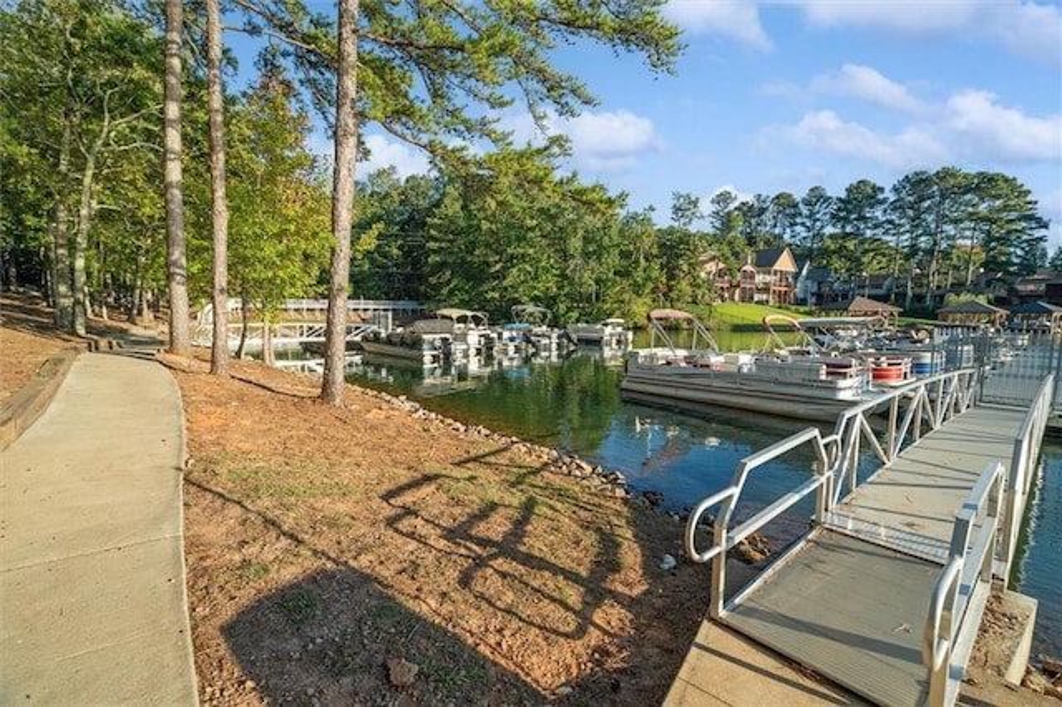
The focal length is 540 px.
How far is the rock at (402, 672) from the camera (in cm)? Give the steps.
Endpoints: (386, 671), (419, 671)
True span ≈ 17.7 cm
Span in pixels = 419 − 386 = 33 px
Distance from the camera = focal length × true span ÷ span in pixels = 540 × 17.7 ÷ 33 = 289.6 cm
